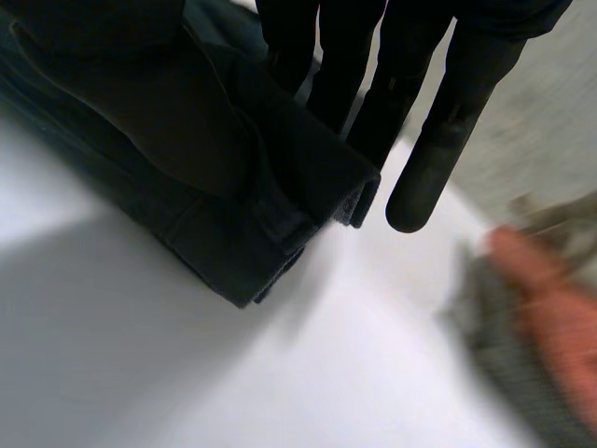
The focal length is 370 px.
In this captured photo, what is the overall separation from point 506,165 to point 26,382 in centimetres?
64.0

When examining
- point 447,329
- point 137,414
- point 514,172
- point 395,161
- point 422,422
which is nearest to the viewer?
point 137,414

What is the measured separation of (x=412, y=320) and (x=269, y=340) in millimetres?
120

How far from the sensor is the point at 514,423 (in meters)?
0.235

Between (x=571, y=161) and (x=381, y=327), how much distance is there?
507 mm

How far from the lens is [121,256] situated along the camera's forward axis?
0.143m

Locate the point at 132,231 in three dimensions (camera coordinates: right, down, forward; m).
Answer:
(-0.068, 0.004, 0.153)

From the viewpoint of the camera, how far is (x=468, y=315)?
27.5cm

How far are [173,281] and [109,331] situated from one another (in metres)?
0.033

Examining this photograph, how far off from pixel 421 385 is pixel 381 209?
0.517 feet

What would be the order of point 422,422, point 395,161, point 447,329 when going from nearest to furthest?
point 422,422 → point 447,329 → point 395,161

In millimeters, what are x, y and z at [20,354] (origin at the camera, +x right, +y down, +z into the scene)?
(-78, 38, 104)

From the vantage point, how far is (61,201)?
14.2cm

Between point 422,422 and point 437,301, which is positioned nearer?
point 422,422

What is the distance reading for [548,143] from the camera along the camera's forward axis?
1.783ft

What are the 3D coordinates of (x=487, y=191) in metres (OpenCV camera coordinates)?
(0.316, -0.048, 0.602)

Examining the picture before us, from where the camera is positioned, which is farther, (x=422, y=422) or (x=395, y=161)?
(x=395, y=161)

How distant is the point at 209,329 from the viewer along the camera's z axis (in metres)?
0.146

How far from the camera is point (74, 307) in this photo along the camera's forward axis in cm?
12.0

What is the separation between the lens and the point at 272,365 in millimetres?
153

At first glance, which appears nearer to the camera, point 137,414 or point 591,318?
point 137,414

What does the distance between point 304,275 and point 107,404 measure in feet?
0.376

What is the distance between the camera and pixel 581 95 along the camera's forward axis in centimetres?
50.8
